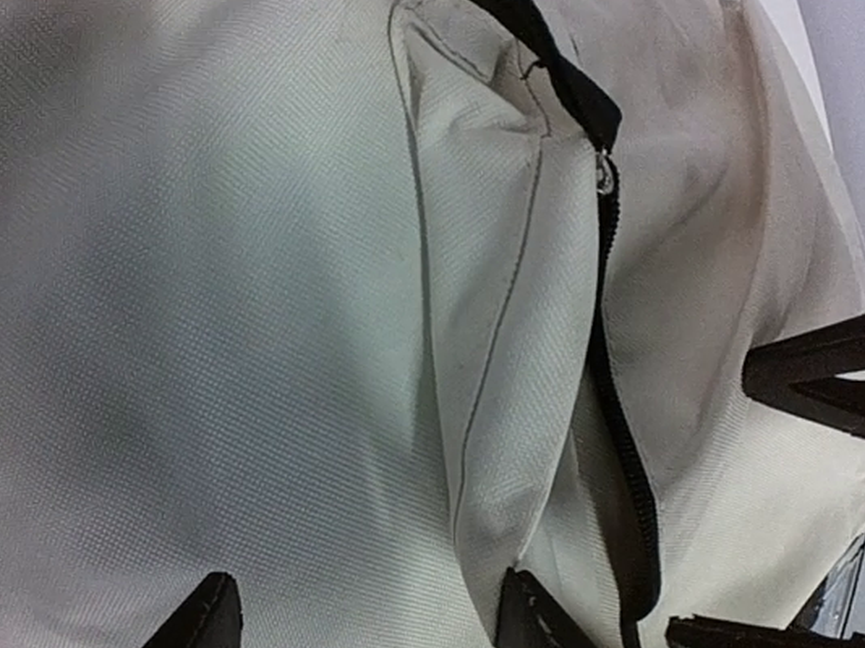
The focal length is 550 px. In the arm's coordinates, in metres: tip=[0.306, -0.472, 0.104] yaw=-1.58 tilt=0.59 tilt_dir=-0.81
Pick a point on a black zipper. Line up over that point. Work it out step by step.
Black zipper: pixel (619, 423)
Spot straight below the gripper: (343, 559)
Error right in the picture ≈ 0.066 m
Error up in the picture ≈ 0.024 m
Picture right, in the arm's axes = (cos(yaw), sin(yaw)) = (cos(-1.58), sin(-1.58)) = (-0.009, -1.000)
Picture up, in the arm's axes = (-sin(yaw), cos(yaw)) = (1.000, -0.009)
Move = error right × picture right + error up × picture up = 0.066 × (-0.009, -1.000) + 0.024 × (1.000, -0.009) = (0.023, -0.066) m
New position = tip + move = (0.306, -0.472) + (0.023, -0.066) = (0.329, -0.538) m
Length of the move = √(0.023² + (-0.066)²) = 0.070 m
Lined up before moving (within 0.02 m)? 0.070 ≥ 0.02, so no
